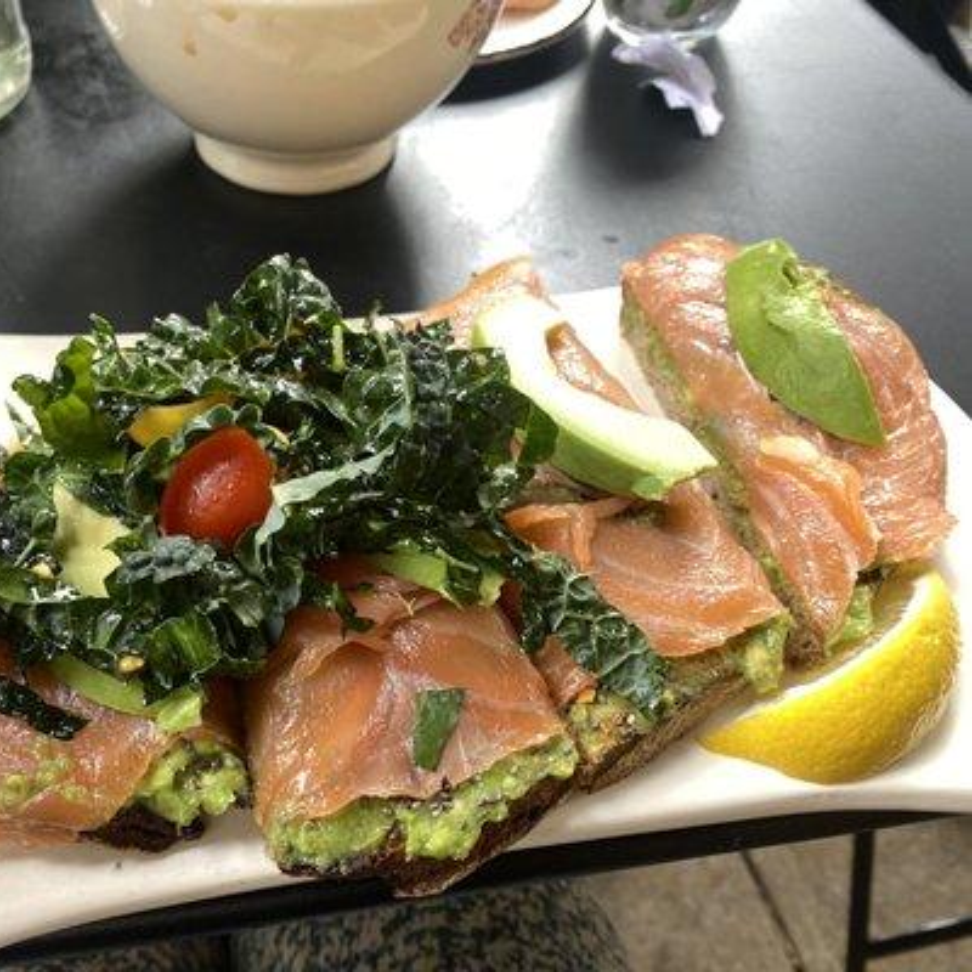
The distance from the camera to the surface at <776, 530> is 540 mm.
The estimated depth of the lemon wedge near <861, 693> from the camera is 503 mm.
Seen from the camera, the green leafy garnish near <334, 499> lies at a depth of 489 mm.
From the viewpoint of this photo, the surface at <562, 657> is 505 mm away.
The avocado slice near <586, 414> appears at a camera distance of 539 mm.
In camera coordinates, the surface at <278, 543> has a depth of 486 mm.
The surface at <112, 703> is at a depth of 485 mm.
